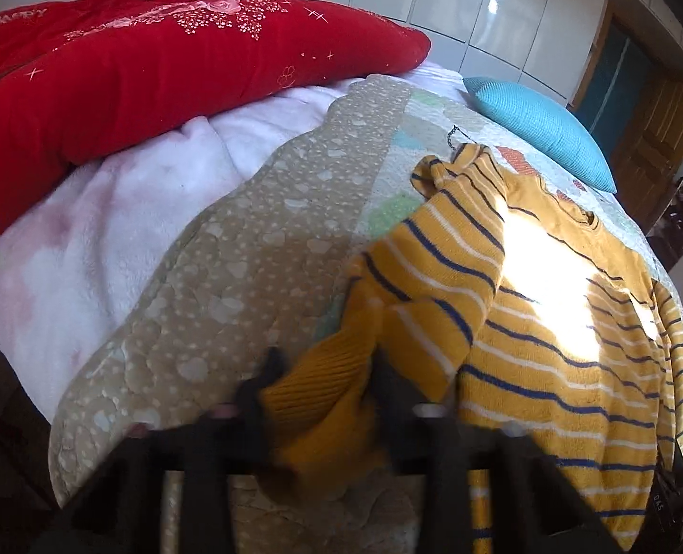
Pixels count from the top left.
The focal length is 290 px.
1. Check which of the bed at (240, 269) and point (220, 37) is farther from the camera. Reply in plain English.
Point (220, 37).
2. Please tell me the depth of point (226, 452) as seen from the camera. Reply in plain English.
Maybe 6 cm.
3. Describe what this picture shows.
A gripper is at the sleeve of a yellow striped sweater spread out on a bed, with a red bundle of fabric and a blue pillow farther back.
4. Estimate, in the real 3D scene, the distance from point (243, 358) to the bed at (240, 269). Reply in plain English.
5 cm or so.
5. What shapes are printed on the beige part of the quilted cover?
Pale hearts and small dots
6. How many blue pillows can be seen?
There is one blue pillow.
